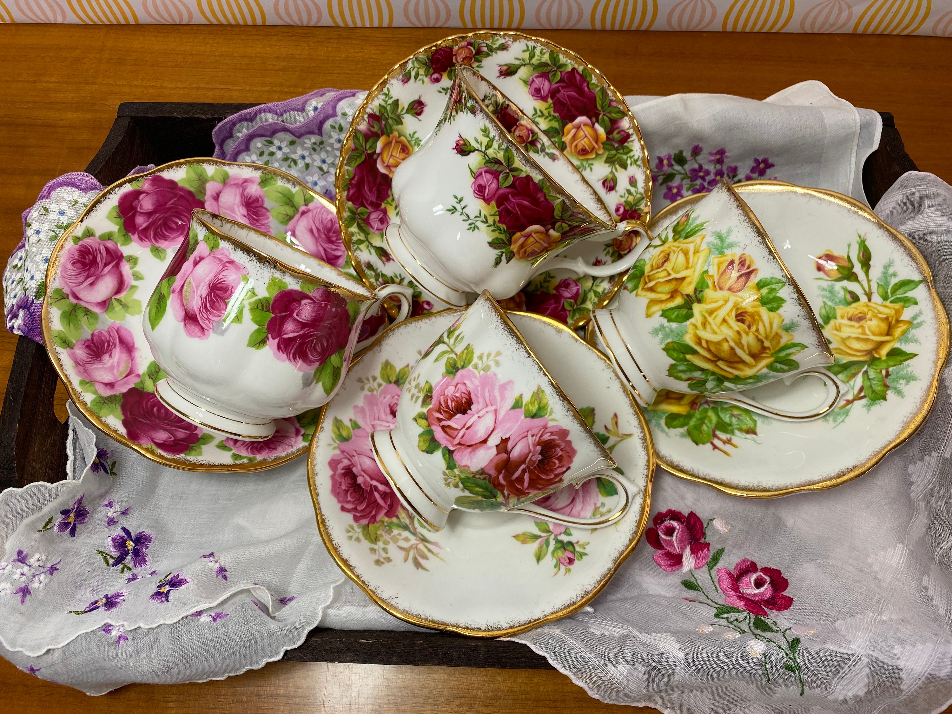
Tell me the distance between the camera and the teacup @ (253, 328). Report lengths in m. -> 0.314
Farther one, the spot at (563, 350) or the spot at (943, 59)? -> spot at (943, 59)
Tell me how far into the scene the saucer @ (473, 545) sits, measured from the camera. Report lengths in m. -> 0.366
